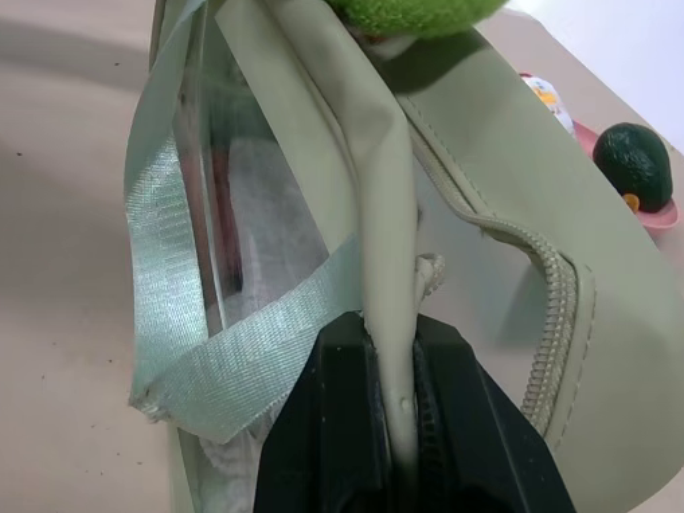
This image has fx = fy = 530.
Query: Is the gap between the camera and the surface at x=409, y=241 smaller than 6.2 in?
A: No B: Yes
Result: B
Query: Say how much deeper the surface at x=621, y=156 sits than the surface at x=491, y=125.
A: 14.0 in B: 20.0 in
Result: A
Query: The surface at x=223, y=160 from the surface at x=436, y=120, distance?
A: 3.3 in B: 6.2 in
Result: A
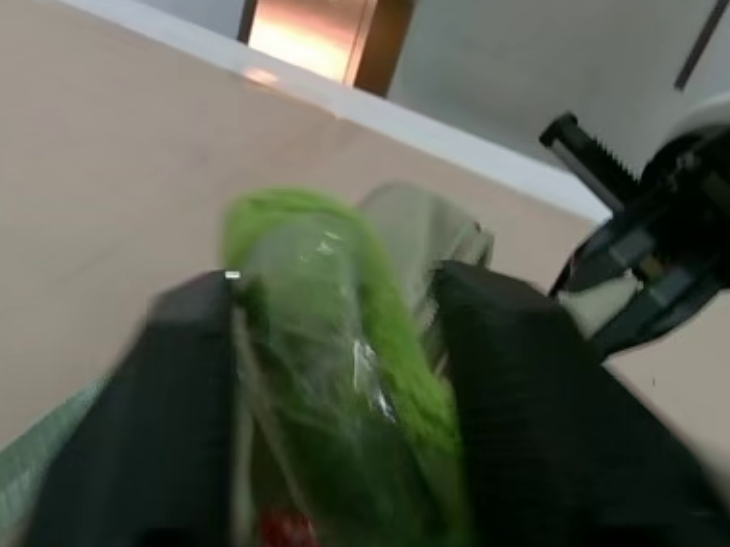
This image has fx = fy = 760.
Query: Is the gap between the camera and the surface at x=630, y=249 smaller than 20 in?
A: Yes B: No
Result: A
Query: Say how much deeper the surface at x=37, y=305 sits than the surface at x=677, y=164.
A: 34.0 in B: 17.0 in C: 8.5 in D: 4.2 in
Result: D
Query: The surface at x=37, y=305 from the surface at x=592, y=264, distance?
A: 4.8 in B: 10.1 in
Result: B
